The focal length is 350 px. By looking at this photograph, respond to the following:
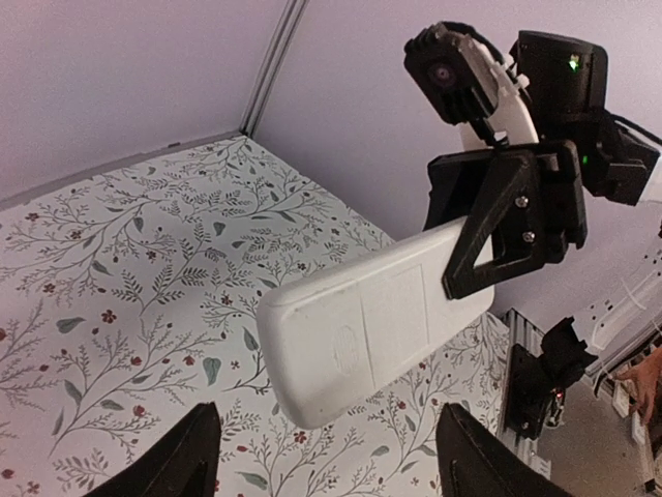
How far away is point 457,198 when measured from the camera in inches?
7.30

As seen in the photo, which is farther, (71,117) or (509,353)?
(509,353)

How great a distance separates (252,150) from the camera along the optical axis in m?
0.72

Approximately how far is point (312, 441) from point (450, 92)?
33.1 cm

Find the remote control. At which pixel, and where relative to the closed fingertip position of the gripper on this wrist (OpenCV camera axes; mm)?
(362, 321), offset (12, -25, 30)

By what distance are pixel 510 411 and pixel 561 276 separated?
0.32 metres

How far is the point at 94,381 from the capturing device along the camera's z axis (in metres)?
0.27

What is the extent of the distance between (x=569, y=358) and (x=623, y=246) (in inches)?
12.01

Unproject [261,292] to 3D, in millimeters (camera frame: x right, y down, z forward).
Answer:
(-85, 63, 444)

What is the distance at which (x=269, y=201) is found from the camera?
601mm

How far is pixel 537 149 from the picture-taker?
17.1 centimetres

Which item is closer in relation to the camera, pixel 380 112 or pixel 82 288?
pixel 82 288

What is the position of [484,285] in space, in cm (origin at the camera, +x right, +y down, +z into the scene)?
(7.7, 2.1, 16.0)

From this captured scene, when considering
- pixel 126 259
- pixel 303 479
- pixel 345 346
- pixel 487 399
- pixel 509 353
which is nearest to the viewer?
pixel 345 346

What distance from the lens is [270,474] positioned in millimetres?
278

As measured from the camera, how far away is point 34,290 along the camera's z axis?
0.960 ft

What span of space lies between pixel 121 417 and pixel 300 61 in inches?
28.17

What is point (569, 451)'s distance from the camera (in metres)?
0.43
